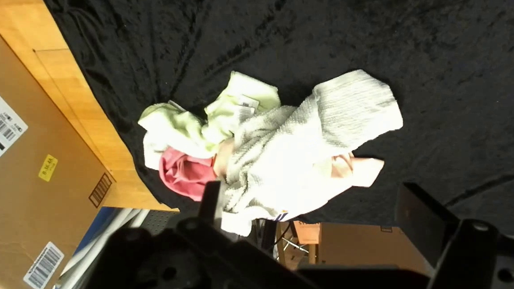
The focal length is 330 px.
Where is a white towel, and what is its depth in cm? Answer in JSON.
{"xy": [283, 146], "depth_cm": 46.0}
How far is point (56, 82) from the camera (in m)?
0.61
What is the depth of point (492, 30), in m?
0.42
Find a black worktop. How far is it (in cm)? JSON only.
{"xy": [452, 96], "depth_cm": 49.7}
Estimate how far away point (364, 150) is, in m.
0.60
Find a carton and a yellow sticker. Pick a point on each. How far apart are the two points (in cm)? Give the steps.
Carton: at (29, 164), depth ~ 57.8 cm
Yellow sticker: at (48, 168), depth ~ 61.5 cm
Gap in the image plane ~ 1.5 cm
Depth gap = 61.5 - 57.8 = 3.7 cm
Distance = sqrt(gap in the image plane**2 + depth gap**2) = sqrt(1.5**2 + 3.7**2) = 4.0 cm
